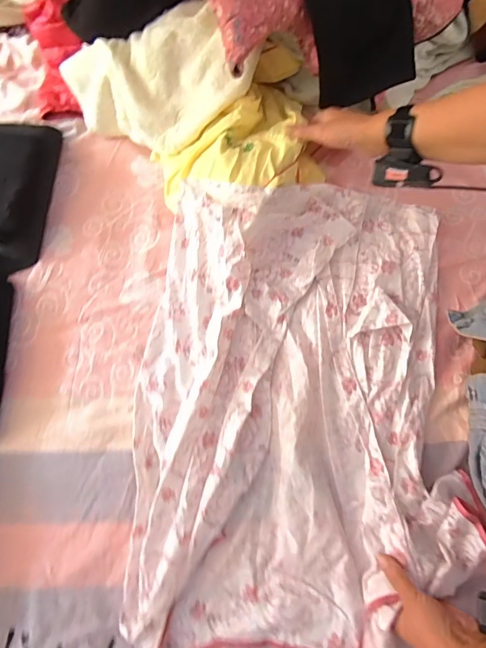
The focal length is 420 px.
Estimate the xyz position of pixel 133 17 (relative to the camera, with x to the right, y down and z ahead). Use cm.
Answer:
(-16.4, -46.8, 60.0)

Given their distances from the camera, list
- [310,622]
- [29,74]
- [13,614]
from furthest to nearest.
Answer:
[29,74] → [13,614] → [310,622]

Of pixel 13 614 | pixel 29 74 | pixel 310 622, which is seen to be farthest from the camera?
pixel 29 74

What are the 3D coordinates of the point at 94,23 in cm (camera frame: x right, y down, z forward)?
(-22.6, -46.6, 61.3)

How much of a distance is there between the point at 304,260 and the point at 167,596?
463 millimetres

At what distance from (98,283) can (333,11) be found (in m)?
0.518

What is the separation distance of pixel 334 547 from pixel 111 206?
23.35 inches

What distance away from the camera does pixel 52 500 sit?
60.8 centimetres

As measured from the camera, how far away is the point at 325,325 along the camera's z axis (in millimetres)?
597

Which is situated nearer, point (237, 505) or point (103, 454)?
point (237, 505)

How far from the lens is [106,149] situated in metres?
0.700

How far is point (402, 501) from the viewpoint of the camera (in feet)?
1.779

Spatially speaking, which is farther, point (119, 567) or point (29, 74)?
point (29, 74)

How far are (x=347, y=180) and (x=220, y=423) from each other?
423 mm

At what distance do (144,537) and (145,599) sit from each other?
0.066m

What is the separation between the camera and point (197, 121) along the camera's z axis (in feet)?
2.019

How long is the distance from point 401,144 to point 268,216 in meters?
0.191

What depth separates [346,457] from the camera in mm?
575

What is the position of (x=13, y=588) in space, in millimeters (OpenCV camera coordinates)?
(-297, 338, 596)

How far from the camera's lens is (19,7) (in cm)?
71.9

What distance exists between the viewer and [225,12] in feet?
1.503

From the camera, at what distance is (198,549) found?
0.553 m
